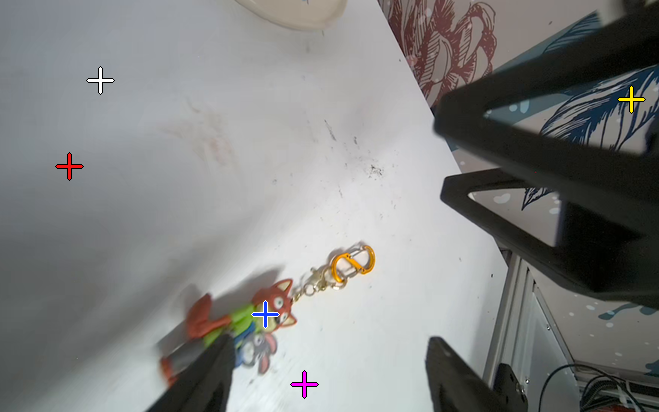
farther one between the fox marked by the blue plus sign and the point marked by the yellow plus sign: The point marked by the yellow plus sign
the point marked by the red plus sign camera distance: 0.133m
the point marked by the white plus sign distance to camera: 0.149m
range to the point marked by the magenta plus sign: 0.183m
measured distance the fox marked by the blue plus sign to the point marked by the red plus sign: 0.128m
